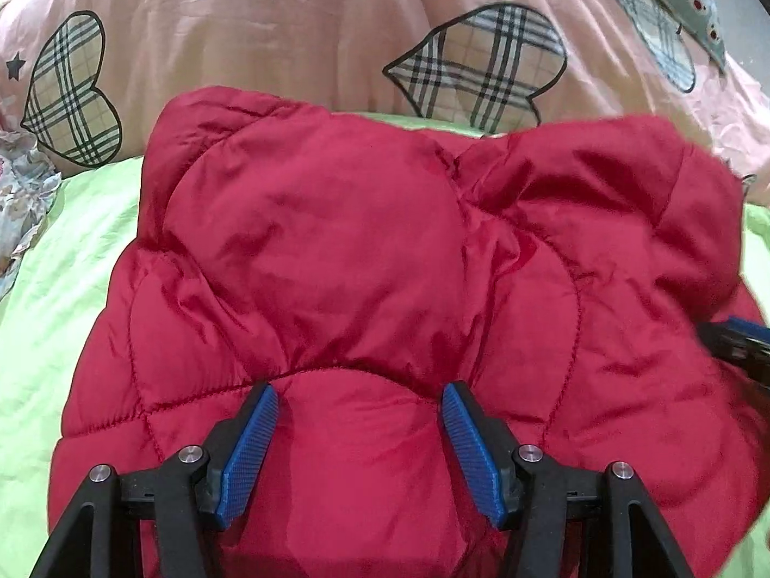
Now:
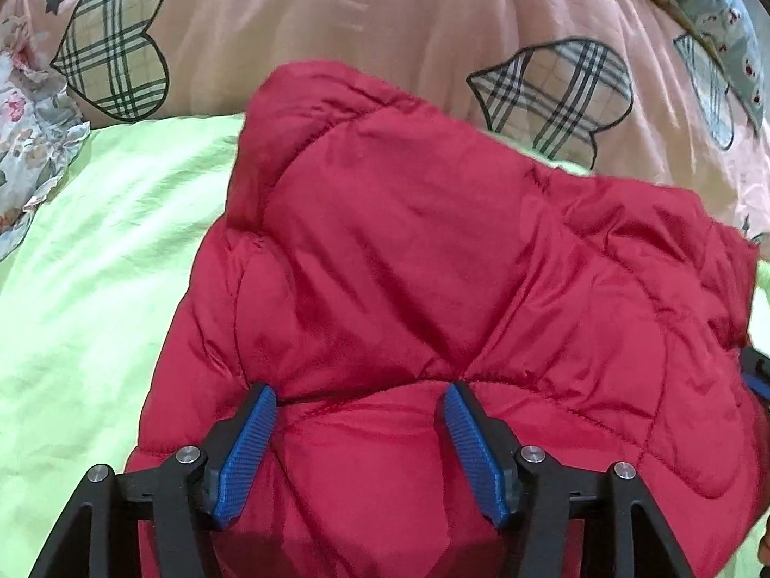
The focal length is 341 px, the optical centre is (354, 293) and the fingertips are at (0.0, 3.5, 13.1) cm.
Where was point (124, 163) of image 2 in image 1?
[91, 204]
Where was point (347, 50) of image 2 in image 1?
[268, 71]
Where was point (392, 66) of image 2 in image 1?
[312, 76]
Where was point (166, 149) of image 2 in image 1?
[124, 188]
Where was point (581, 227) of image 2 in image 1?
[491, 199]
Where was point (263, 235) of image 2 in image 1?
[167, 251]
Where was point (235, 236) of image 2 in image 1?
[144, 255]
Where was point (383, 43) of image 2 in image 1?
[298, 56]
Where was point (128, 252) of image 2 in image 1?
[96, 281]
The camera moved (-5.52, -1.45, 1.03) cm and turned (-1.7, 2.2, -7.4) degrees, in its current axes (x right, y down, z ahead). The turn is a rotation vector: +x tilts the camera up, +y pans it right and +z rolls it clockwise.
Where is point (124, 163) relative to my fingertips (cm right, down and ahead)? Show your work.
Match in image 1: (91, 204)
Lens distortion: too large to triangulate
Estimated depth ~ 23.1 cm
Right of the camera ~ -20.1 cm
Down from the camera ~ -11.4 cm
From the fingertips = (right, down, depth) - fingertips = (-20.1, -11.4, 23.1) - (0.0, 3.5, 13.1) = (-20.1, -14.9, 10.0) cm
If I closed now, would that point be between the fingertips? no
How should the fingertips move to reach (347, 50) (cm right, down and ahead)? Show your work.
Match in image 1: (268, 71)
Lens distortion: too large to triangulate
Estimated depth ~ 23.0 cm
Right of the camera ~ -0.6 cm
Down from the camera ~ -20.1 cm
From the fingertips = (right, down, depth) - fingertips = (-0.6, -20.1, 23.0) - (0.0, 3.5, 13.1) = (-0.6, -23.6, 9.9) cm
If I closed now, would that point be between the fingertips? no
